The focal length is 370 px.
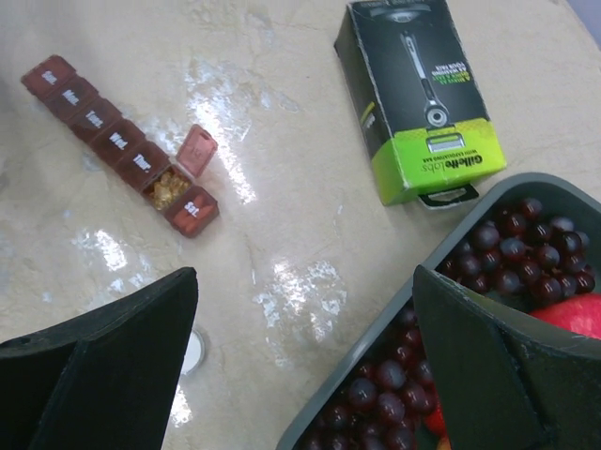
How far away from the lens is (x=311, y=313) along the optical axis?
316mm

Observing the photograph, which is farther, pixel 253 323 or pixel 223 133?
pixel 223 133

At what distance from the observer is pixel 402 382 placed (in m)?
0.258

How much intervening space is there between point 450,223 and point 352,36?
7.69 inches

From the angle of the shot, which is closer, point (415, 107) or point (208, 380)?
point (208, 380)

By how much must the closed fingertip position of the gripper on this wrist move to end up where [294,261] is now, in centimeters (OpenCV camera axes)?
(-1.0, 0.9, 17.6)

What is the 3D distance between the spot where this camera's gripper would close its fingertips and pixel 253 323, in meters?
0.176

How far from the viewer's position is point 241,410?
29.3 centimetres

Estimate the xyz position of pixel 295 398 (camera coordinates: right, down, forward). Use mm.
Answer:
(-10, 137, 299)

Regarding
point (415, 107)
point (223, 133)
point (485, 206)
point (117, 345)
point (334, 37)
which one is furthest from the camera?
point (334, 37)

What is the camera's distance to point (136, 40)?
0.354 meters

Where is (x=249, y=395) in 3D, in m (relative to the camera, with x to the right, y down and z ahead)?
(-0.047, 0.133, 0.296)

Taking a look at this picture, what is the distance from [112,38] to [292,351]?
0.338 m

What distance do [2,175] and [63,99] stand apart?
3.29 inches

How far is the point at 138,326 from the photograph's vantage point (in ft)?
0.316

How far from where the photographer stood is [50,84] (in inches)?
12.13

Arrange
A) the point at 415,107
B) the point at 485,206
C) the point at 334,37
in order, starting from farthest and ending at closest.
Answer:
the point at 334,37 → the point at 415,107 → the point at 485,206

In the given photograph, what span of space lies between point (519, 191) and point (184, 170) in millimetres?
283

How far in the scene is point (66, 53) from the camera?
1.123 ft

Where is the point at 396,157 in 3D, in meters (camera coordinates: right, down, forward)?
(0.073, -0.060, 0.302)

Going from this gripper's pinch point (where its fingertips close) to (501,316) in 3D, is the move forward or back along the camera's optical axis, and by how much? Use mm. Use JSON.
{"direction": "back", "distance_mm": 58}

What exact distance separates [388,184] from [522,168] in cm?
16.0

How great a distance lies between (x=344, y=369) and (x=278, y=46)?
31.2cm

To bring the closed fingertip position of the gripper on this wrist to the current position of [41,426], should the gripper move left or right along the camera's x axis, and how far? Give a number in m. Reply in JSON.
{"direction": "left", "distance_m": 0.046}

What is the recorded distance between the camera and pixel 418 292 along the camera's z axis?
5.56 inches

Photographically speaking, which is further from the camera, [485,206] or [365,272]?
[365,272]

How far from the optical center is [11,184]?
31.0cm
